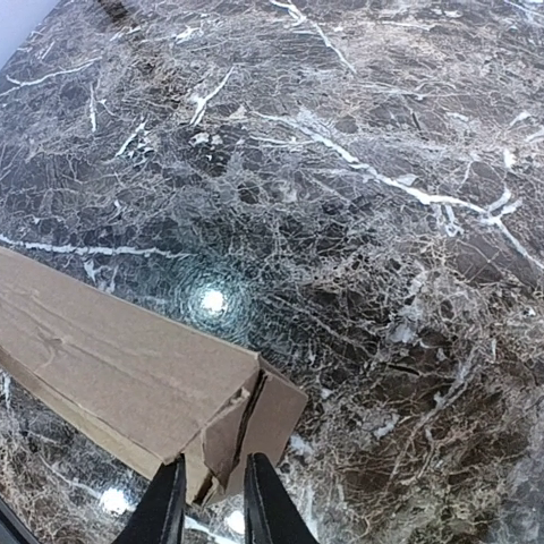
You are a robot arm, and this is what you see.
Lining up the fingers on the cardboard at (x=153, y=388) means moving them 1.9 centimetres left and 0.6 centimetres up.
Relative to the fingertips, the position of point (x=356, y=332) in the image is higher.
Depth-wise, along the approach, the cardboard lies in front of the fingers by 2.6 centimetres.
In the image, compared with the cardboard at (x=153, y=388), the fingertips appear lower.
